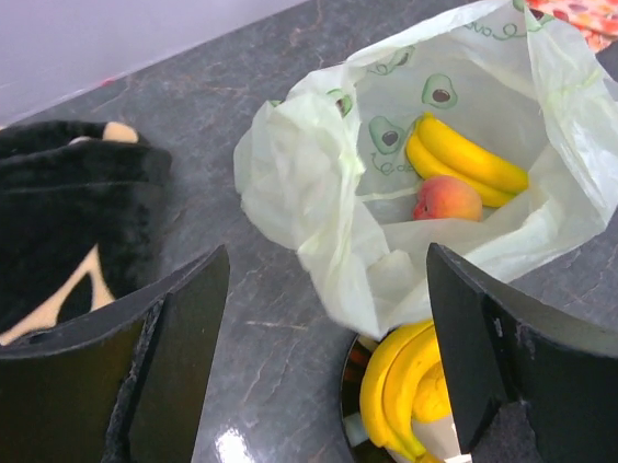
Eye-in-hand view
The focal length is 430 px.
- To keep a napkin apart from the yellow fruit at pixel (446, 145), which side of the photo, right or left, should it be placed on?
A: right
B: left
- B: left
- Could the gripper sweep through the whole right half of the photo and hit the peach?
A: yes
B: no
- A: yes
